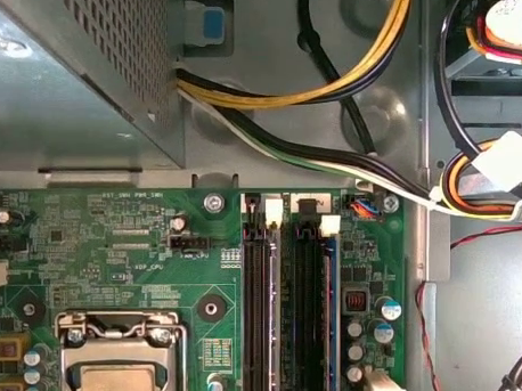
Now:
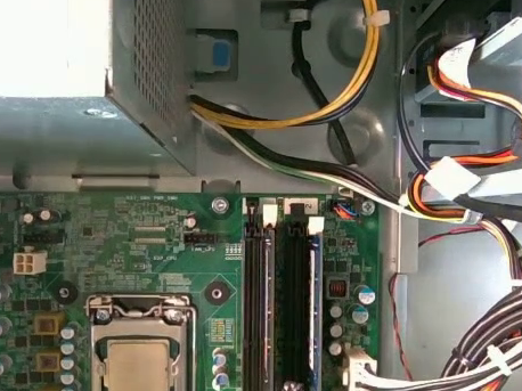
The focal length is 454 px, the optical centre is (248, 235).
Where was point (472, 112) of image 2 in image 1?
[512, 89]
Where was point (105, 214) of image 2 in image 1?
[77, 216]
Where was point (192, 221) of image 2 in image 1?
[179, 222]
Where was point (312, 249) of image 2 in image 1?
[326, 254]
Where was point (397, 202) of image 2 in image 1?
[427, 196]
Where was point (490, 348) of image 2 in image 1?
out of view
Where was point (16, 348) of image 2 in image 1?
out of view
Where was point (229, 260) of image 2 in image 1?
[226, 268]
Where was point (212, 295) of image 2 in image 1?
[206, 311]
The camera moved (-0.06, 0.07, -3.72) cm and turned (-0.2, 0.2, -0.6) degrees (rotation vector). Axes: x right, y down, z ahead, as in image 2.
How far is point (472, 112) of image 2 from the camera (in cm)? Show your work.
Match in image 1: (512, 89)
Lens distortion: small
Without the rotation = (512, 89) rotated by (0.2, -0.2, 0.6) degrees = (512, 90)
Disparity in x = 512 − 472 = 40 px
Pixels from centre = 512 − 248 = 264 px
Depth = (focal length × move right − pixels from centre × move ahead) ÷ disparity = (454 × (-0.06) − 264 × (-3.72)) ÷ 40 = (-27.24 − (-982.08)) ÷ 40 = 954.84 ÷ 40 = 23.9 cm
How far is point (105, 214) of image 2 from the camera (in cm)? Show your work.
Match in image 1: (77, 216)
Lens distortion: small
Without the rotation = (77, 216) rotated by (0.2, -0.2, 0.6) degrees = (75, 213)
Disparity in x = 75 − 105 = -30 px
Pixels from centre = 75 − 248 = -173 px
Depth = (focal length × move right − pixels from centre × move ahead) ÷ disparity = (454 × (-0.06) − (-173) × (-3.72)) ÷ (-30) = (-27.24 − 643.56) ÷ (-30) = -670.8 ÷ (-30) = 22.4 cm
